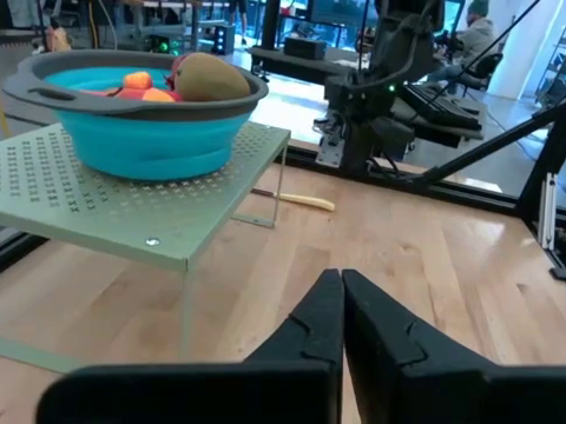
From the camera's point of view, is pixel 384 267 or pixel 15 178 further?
pixel 384 267

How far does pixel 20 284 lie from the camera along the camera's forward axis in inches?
16.37

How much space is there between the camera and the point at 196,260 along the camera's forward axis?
26.5 centimetres

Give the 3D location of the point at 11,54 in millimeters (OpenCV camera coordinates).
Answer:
(-2815, -1634, 4091)

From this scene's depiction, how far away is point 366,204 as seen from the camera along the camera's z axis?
0.71m

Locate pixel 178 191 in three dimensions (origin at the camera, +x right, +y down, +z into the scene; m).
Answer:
(-0.088, -0.017, 0.329)

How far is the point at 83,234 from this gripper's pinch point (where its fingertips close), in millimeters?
212

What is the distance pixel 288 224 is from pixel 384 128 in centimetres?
20.6

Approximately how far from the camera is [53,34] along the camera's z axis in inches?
147.77

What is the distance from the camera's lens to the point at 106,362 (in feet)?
1.14

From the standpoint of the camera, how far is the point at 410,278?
0.53 meters

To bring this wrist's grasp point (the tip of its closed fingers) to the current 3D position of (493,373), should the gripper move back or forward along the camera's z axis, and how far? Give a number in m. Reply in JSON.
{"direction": "back", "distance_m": 0.075}

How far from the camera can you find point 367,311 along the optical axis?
7.8cm

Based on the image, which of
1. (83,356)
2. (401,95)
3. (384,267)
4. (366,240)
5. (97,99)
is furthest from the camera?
(401,95)

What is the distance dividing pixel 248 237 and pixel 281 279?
10.1 cm

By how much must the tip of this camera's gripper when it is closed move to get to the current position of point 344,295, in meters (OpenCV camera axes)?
(-0.002, -0.001, -0.021)

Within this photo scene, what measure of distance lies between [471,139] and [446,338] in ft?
3.85

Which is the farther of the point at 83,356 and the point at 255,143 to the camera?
the point at 255,143

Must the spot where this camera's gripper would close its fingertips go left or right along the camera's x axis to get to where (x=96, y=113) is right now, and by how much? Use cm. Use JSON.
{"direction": "left", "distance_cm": 13.1}

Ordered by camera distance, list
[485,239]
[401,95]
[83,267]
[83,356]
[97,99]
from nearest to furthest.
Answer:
[97,99]
[83,356]
[83,267]
[485,239]
[401,95]

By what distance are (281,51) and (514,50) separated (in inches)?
171.90

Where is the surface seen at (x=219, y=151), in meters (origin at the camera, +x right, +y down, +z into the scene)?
(-0.055, -0.054, 0.342)

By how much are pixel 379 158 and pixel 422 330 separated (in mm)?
916

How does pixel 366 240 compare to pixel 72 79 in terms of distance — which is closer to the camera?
pixel 72 79

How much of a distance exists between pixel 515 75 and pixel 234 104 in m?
5.27

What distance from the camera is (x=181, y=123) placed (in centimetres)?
28.0

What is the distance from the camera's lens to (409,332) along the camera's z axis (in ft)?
0.22
